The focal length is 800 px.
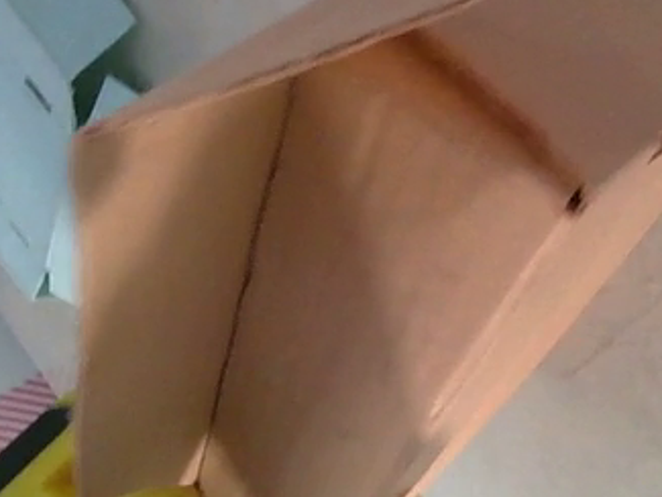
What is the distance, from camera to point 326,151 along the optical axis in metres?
0.103

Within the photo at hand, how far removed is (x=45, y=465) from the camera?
0.172 m

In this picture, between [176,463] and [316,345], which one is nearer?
[316,345]

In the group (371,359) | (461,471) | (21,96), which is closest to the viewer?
(371,359)

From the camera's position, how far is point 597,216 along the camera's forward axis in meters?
0.095

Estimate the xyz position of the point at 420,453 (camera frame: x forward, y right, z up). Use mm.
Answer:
(131, 15, -33)

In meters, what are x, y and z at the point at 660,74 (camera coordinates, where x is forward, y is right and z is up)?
(0.099, 0.043, 0.023)

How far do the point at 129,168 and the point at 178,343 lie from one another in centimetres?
4.7

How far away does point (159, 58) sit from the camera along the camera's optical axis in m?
0.340

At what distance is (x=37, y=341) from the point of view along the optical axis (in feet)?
2.235

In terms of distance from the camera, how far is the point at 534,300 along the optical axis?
10.7 centimetres

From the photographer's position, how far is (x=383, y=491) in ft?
0.471

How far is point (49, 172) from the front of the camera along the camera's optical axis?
422 mm

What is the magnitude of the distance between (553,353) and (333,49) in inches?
7.48

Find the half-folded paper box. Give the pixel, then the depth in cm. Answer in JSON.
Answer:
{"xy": [467, 245], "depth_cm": 9.6}

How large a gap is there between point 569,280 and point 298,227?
0.043 meters

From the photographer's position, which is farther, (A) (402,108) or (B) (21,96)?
(B) (21,96)

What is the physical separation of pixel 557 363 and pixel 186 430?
0.132 metres
